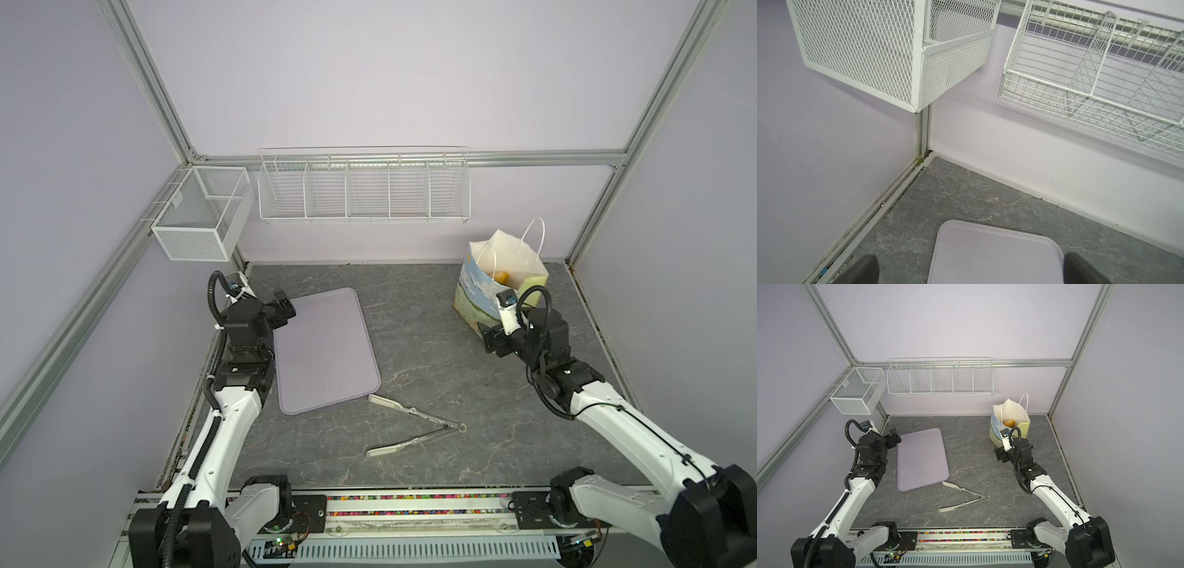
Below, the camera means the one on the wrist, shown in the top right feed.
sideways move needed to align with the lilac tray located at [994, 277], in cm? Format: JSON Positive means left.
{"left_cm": -5.4}
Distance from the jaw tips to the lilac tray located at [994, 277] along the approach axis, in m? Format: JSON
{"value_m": 0.159}
